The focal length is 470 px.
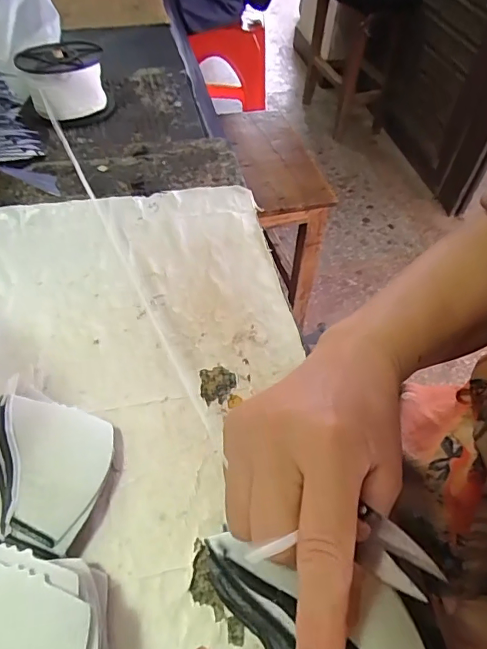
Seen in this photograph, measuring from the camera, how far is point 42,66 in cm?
49.5

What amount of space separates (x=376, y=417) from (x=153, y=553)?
0.480ft

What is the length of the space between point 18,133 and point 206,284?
26.3 centimetres

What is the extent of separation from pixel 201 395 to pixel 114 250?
15.7 centimetres

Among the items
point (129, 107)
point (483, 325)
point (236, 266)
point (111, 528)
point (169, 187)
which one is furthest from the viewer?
point (129, 107)

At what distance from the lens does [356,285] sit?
1432 millimetres

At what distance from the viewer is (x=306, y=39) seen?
7.794 ft

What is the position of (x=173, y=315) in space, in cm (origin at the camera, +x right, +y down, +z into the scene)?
(-5.4, -0.7, 36.4)

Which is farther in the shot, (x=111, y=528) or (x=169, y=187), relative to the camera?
(x=169, y=187)

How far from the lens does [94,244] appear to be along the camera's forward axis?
0.405 m

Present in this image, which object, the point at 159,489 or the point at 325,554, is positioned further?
the point at 159,489

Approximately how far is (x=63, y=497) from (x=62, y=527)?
15mm

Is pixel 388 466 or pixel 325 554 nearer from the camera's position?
pixel 325 554

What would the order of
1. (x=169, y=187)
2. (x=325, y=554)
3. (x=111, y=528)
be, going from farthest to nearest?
1. (x=169, y=187)
2. (x=111, y=528)
3. (x=325, y=554)

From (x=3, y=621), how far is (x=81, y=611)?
31mm

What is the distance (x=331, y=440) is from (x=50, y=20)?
0.582 meters

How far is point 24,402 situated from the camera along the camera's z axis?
29.8cm

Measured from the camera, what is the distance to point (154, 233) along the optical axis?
423mm

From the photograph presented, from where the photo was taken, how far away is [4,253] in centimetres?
40.2

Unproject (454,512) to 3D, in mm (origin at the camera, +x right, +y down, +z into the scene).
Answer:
(146, 131, 321)

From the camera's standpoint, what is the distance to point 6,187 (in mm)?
453

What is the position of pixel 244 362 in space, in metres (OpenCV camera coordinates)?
(0.001, 0.027, 0.341)

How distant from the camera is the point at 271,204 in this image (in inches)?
33.31
